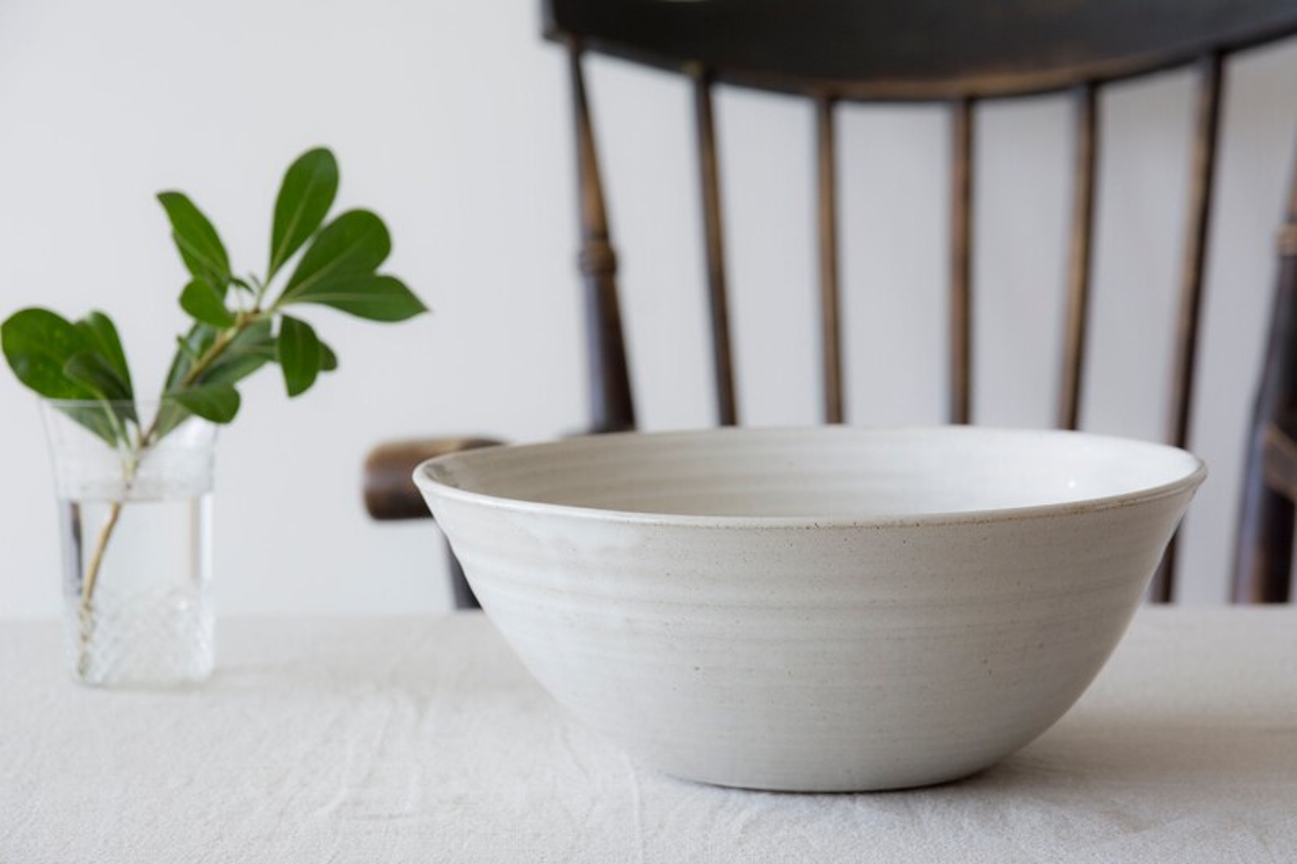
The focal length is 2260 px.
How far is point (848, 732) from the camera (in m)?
0.720
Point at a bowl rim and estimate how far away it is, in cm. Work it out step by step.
Pixel: (799, 523)
Endpoints: (420, 484), (1204, 477)
Size in pixels = sqrt((1204 - 420)^2 + (484 - 477)^2) = 784 px
Actual size ≈ 25.2 cm
Depth = focal length * actual size / size in pixels = 2260 * 25.2 / 784 = 72.6 cm
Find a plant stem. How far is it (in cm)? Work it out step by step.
Pixel: (129, 479)
Endpoints: (77, 672), (254, 309)
Size in pixels = sqrt((254 - 77)^2 + (672 - 309)^2) = 404 px
Actual size ≈ 16.6 cm
Depth = focal length * actual size / size in pixels = 2260 * 16.6 / 404 = 92.9 cm
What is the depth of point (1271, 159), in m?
1.599
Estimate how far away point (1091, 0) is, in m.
1.385
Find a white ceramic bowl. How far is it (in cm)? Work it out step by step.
Pixel: (814, 590)
Endpoints: (474, 590), (1147, 583)
Size in pixels = sqrt((1147 - 474)^2 + (590 - 583)^2) = 673 px
Actual size ≈ 21.4 cm
Depth = focal length * actual size / size in pixels = 2260 * 21.4 / 673 = 71.9 cm
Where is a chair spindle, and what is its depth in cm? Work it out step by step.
Pixel: (1194, 276)
Endpoints: (1160, 600), (1214, 51)
Size in pixels = sqrt((1214 - 1160)^2 + (600 - 51)^2) = 552 px
Actual size ≈ 33.2 cm
Depth = focal length * actual size / size in pixels = 2260 * 33.2 / 552 = 135.9 cm
